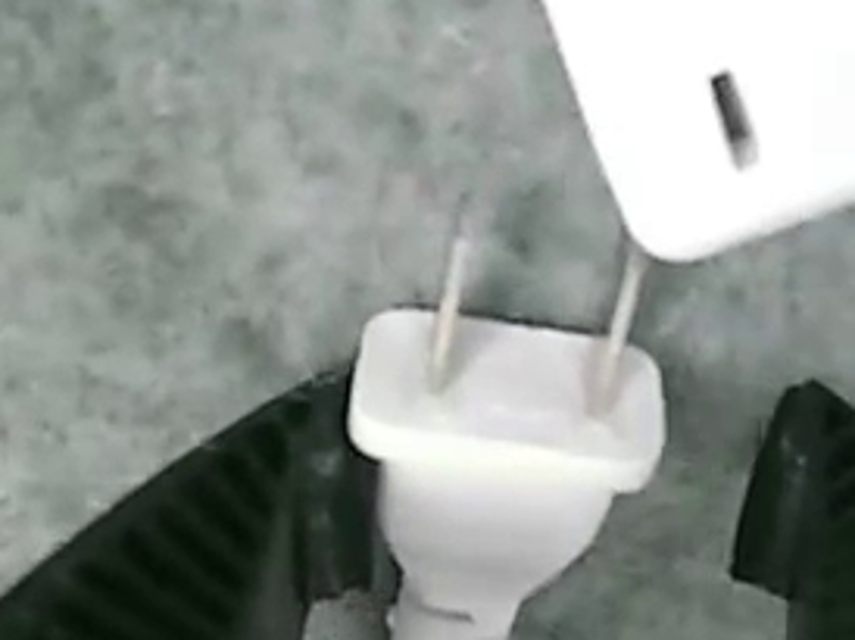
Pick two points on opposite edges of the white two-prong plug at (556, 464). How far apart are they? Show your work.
Physical size ≈ 2.2 cm
Endpoints: (383, 488), (658, 450)
Size in the image = √((658 − 383)² + (488 − 450)²) = 278 px
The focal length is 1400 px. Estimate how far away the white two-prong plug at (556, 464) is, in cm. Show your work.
Distance from the camera = focal length × physical size / size in the image = 1400 × 2.2 / 278 = 11.1 cm
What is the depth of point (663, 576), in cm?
12.9
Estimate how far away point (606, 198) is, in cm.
11.5
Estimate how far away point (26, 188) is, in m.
0.111
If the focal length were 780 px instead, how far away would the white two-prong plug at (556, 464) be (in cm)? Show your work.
Distance from the camera = focal length × physical size / size in the image = 780 × 2.2 / 278 = 6.2 cm
